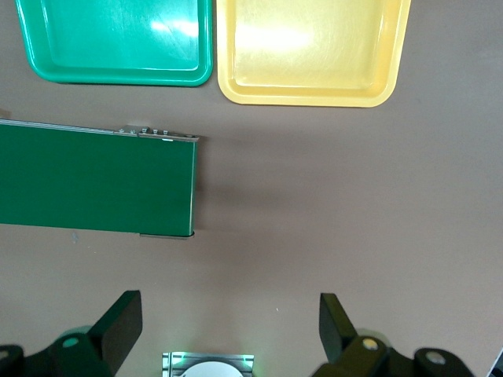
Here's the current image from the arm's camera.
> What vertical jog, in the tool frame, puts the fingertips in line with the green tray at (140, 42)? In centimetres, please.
The gripper's vertical error to the green tray at (140, 42), expressed in its own frame, is 24 centimetres up.
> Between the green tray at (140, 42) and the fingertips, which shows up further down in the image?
The fingertips are further down in the image.
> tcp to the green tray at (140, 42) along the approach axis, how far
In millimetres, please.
302 millimetres forward.
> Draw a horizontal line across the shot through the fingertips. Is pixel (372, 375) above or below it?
Pixel (372, 375) appears below the fingertips in the shot.
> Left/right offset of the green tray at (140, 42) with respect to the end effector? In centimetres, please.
Roughly 15 centimetres left for the green tray at (140, 42).
